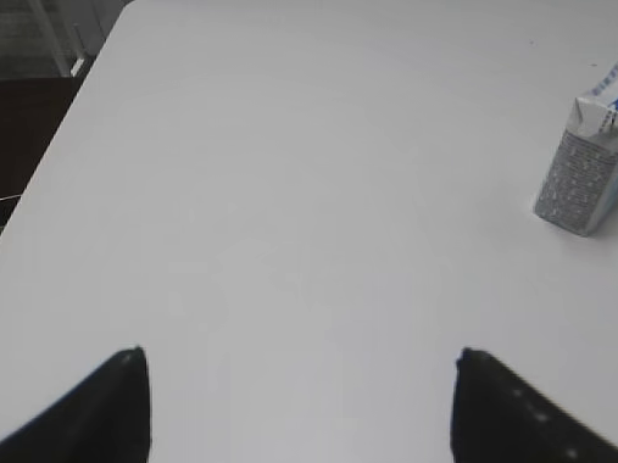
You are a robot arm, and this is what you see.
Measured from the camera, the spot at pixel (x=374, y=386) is 361 mm away.
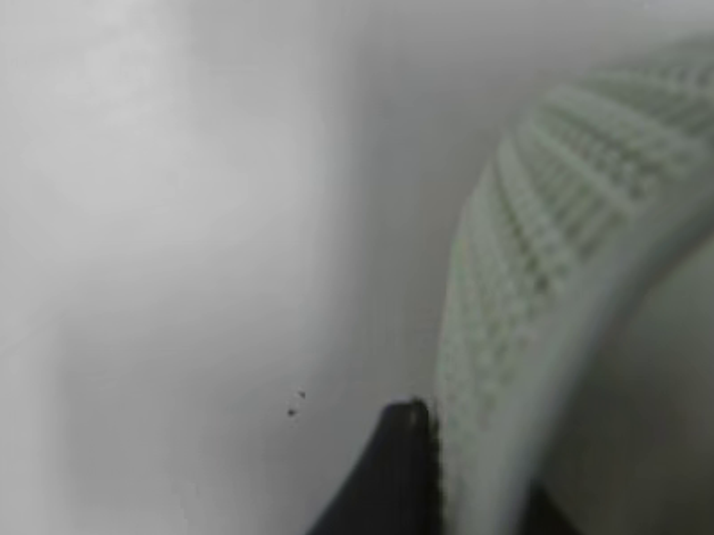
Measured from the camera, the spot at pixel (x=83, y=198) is 153 mm away.
